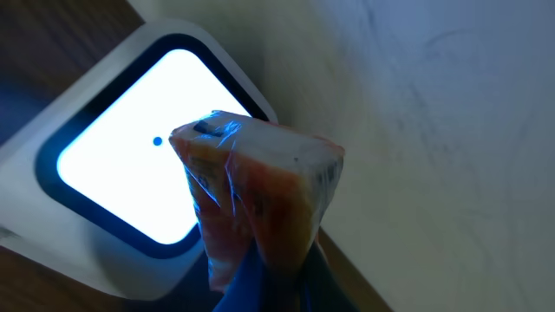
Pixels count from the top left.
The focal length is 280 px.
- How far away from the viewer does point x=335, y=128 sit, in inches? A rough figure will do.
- The distance between the lens and point x=335, y=128 is 8 inches.
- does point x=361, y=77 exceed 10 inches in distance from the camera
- No.
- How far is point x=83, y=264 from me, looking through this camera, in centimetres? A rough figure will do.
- The distance between the lens and point x=83, y=264 is 12 centimetres.
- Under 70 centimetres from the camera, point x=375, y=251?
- Yes.
